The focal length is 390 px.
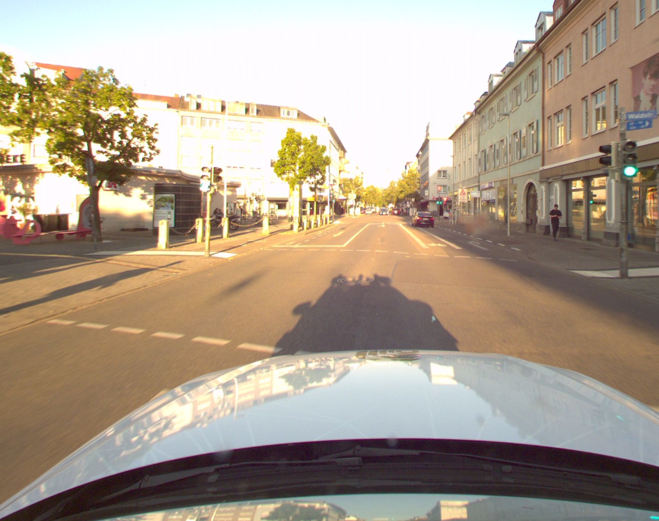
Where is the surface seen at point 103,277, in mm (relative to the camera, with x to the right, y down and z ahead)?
(-5083, 307, 9861)

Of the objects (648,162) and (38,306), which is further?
(648,162)

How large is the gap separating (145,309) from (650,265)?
11980 mm

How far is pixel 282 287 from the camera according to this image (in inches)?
308

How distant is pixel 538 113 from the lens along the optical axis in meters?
21.0

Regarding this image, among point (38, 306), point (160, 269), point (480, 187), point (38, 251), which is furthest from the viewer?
point (480, 187)

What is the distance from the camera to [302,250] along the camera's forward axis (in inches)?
596

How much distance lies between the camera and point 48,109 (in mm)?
18545

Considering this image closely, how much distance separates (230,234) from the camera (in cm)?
2301

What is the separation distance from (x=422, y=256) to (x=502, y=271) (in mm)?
3143

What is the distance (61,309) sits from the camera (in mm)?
7040

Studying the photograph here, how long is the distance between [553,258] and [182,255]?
40.0 ft

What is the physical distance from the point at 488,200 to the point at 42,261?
31149 millimetres

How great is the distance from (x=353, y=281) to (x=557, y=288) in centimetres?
398

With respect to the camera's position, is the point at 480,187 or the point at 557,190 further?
the point at 480,187

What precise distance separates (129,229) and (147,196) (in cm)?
235

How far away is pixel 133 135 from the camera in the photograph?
1925 cm

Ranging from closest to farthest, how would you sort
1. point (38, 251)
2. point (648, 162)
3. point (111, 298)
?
point (111, 298) → point (648, 162) → point (38, 251)

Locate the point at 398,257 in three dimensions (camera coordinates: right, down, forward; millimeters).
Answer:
(2144, -96, 11709)

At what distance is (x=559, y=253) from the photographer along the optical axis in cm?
1272

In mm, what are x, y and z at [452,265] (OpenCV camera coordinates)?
(3289, 113, 10002)

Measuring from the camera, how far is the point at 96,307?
23.7ft

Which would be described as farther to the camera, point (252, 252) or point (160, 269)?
point (252, 252)
